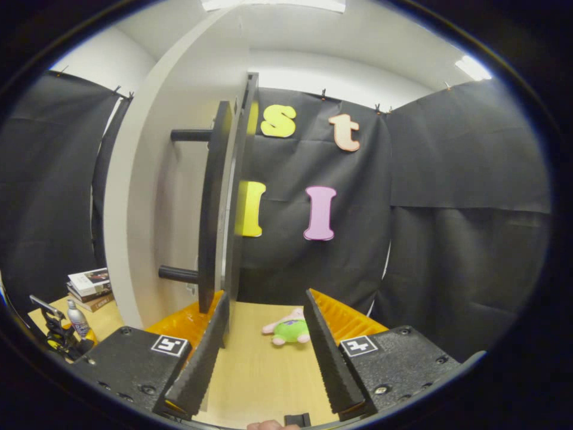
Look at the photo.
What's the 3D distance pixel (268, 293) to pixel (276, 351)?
19.4 in

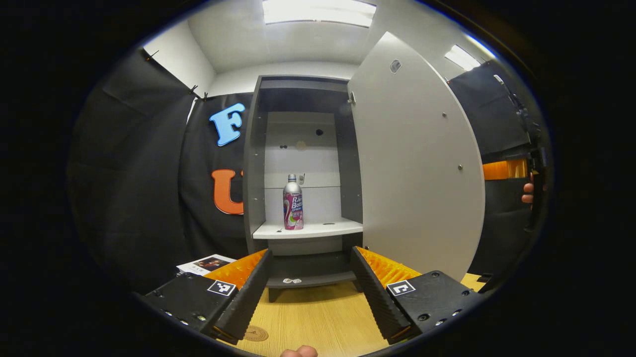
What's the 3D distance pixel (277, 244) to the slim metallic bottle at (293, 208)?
10.7 in

